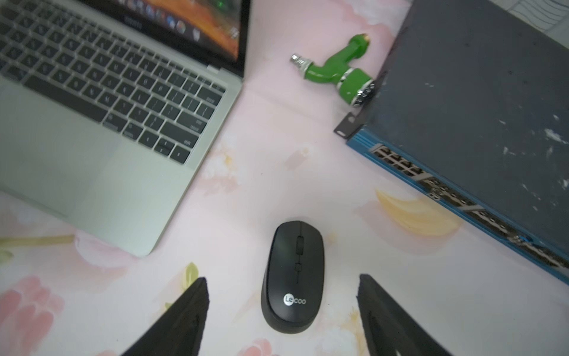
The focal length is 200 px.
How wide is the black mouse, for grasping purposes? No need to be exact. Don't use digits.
Fifty-nine millimetres
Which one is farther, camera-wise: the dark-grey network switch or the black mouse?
The dark-grey network switch
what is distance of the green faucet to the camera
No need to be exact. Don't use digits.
Two hundred fifty-seven millimetres
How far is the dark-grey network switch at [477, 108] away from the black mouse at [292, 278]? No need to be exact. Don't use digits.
Three hundred millimetres
